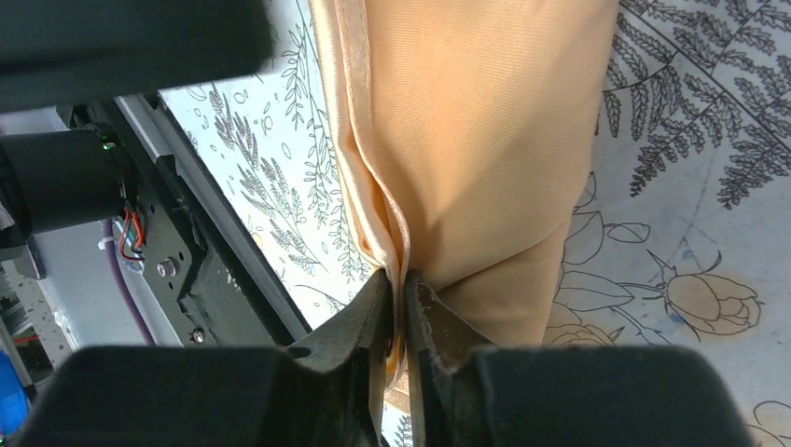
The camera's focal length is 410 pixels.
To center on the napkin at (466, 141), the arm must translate right.
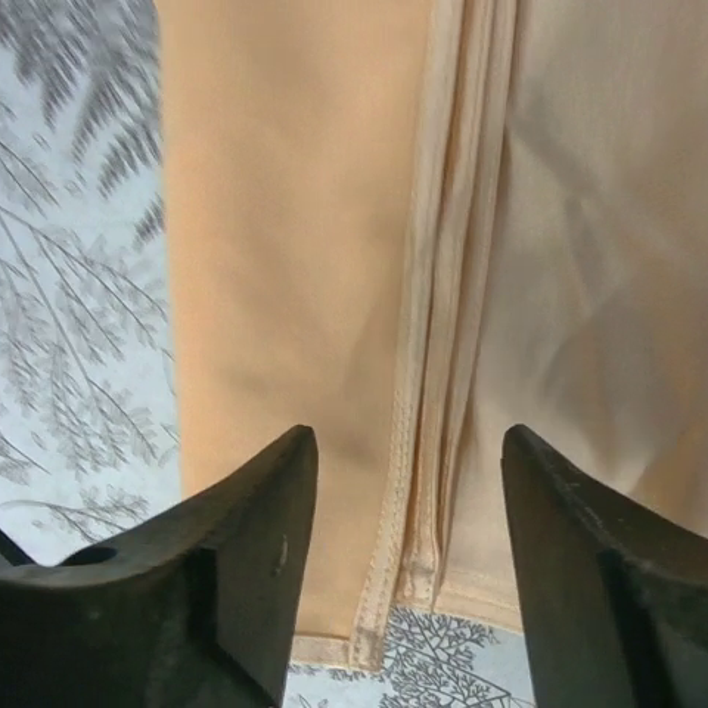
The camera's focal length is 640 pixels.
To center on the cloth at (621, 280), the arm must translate right.
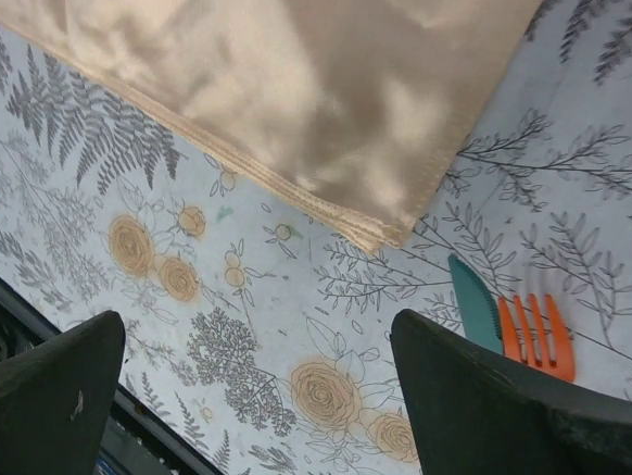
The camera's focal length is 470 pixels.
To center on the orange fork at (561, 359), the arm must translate right.
